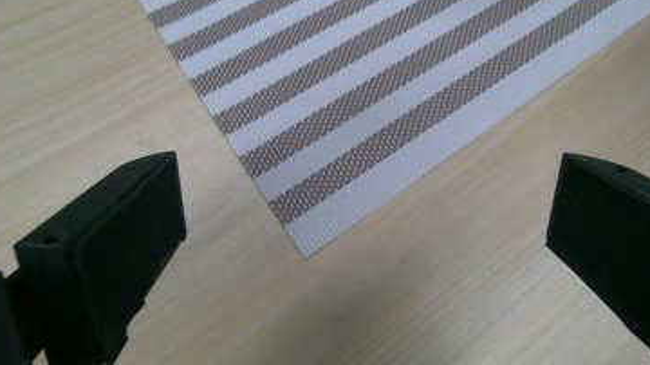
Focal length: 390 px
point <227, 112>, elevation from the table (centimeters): 0.0
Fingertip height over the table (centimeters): 4.4
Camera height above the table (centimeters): 15.2
